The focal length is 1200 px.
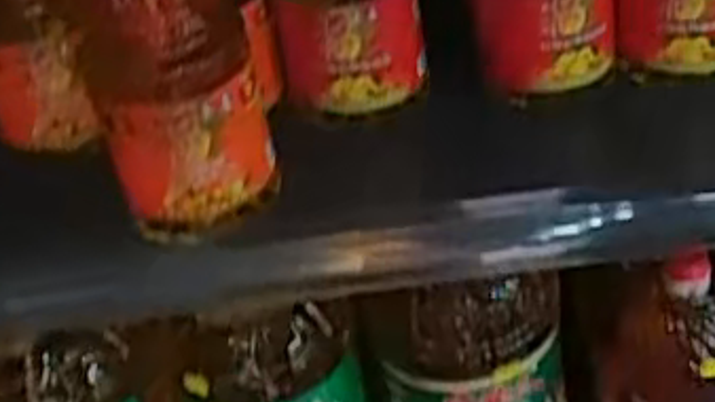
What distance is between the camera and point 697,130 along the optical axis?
0.829m

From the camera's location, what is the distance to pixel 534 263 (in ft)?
2.683

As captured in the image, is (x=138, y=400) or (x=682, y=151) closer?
(x=682, y=151)

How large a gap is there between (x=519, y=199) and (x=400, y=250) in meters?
0.088

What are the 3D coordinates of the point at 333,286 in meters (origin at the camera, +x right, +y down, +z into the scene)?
(-0.016, 0.058, 0.838)

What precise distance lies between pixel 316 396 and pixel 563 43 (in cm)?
34.0

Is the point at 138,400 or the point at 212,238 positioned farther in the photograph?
the point at 138,400

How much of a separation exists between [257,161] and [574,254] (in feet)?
0.722

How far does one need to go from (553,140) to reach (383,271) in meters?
0.147

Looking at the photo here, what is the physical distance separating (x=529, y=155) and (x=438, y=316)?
14.1cm

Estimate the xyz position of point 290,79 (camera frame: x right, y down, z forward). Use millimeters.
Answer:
(-47, -87, 865)

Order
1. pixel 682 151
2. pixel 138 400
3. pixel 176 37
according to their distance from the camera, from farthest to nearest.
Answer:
pixel 138 400, pixel 682 151, pixel 176 37

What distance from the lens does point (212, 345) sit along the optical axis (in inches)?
38.49

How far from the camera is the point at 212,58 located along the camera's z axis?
0.769 meters

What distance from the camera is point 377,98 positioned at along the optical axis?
34.56 inches

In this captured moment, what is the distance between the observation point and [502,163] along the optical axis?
83.0cm

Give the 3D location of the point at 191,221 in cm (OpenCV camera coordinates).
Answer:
(-10.9, 1.3, 82.1)

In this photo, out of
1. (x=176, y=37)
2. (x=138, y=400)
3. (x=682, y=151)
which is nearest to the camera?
(x=176, y=37)

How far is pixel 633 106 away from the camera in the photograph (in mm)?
827

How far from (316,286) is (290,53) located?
16.2cm

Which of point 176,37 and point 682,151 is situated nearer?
point 176,37

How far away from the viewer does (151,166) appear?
79.0cm

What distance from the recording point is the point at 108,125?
0.792m
